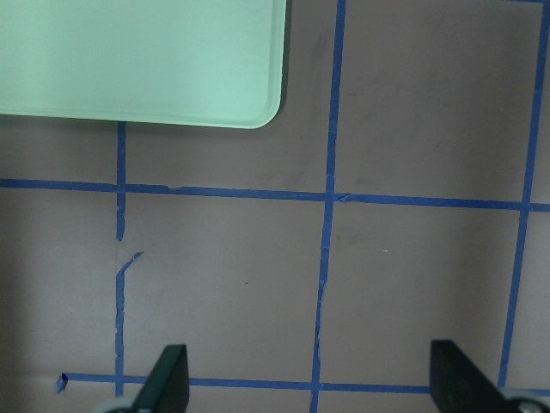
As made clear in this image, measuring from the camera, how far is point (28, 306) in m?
0.475

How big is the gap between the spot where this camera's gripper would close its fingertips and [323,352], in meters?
0.352

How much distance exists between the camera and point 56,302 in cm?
47.5

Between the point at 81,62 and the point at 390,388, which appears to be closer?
the point at 81,62

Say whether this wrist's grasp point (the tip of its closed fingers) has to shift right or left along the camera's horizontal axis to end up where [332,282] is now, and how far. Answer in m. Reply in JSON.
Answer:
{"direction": "right", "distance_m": 0.055}

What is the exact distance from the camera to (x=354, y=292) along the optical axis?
0.481 meters

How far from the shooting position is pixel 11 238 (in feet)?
1.530

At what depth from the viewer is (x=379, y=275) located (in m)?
0.480

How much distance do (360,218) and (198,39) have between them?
0.900ft

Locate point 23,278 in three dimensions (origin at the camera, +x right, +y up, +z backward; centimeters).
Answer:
(-29.9, -8.3, -47.1)

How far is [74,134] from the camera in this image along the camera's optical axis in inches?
17.95

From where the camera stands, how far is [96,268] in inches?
18.58

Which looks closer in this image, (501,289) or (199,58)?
(199,58)

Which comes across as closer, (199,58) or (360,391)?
(199,58)

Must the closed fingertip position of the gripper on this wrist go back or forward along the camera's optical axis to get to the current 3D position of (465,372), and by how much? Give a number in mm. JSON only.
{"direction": "back", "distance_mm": 41}

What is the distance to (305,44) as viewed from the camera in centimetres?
44.9

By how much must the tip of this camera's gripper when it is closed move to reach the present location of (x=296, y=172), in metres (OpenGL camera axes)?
(0.012, 0.099, -0.304)

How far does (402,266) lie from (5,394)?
1.669 feet

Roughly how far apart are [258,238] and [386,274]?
0.160 m

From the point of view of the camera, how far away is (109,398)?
1.601 feet

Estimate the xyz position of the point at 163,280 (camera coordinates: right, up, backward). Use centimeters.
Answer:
(-13.4, -8.6, -47.5)

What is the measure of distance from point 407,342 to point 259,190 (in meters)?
0.260

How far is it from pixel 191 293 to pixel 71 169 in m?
0.200

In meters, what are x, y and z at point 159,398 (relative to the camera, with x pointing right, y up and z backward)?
(-0.033, -0.054, -0.113)

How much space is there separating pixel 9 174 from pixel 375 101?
0.431 m
